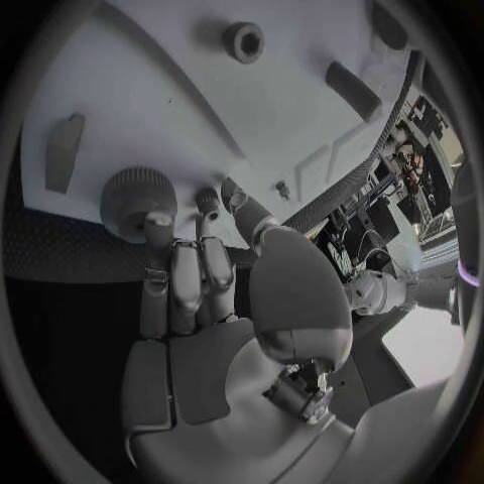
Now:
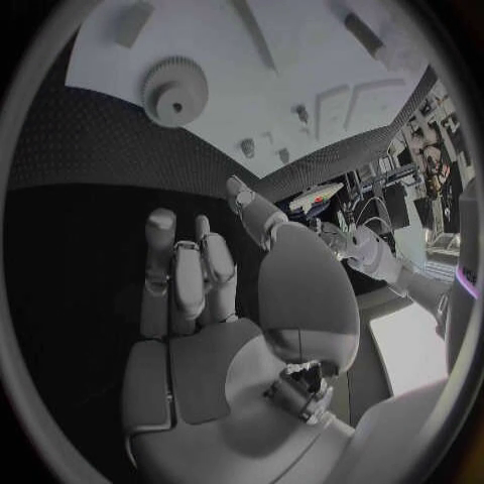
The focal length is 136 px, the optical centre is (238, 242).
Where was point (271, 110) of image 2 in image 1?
[249, 195]
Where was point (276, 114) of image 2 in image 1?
[255, 197]
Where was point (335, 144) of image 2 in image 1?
[317, 197]
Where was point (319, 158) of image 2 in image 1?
[303, 214]
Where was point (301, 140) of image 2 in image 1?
[284, 208]
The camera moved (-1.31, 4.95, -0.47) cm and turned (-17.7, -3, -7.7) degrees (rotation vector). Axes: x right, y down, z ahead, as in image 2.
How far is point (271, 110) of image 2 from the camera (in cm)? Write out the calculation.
In image 1: (249, 195)
Lens distortion: too large to triangulate
Depth ≈ 14.3 cm
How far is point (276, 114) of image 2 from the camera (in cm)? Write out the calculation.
In image 1: (255, 197)
Lens distortion: too large to triangulate
Depth ≈ 15.1 cm
